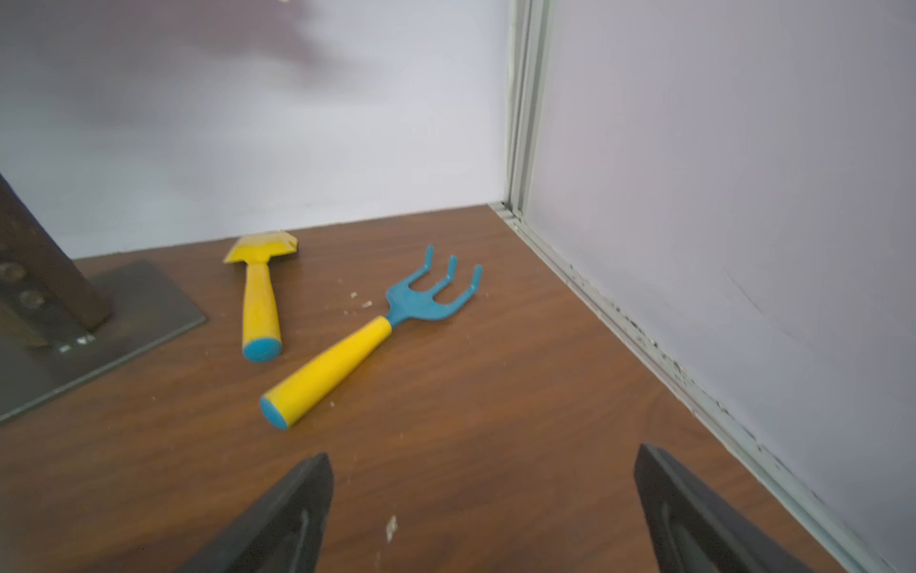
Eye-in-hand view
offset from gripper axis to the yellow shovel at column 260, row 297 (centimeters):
left 20, then down 5
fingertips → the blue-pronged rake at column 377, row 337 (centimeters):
20
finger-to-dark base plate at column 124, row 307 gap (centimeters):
40
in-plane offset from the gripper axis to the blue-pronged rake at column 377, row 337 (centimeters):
left 8, then down 7
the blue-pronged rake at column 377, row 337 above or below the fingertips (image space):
above
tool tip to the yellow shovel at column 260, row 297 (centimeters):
28
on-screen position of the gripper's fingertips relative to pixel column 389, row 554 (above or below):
above
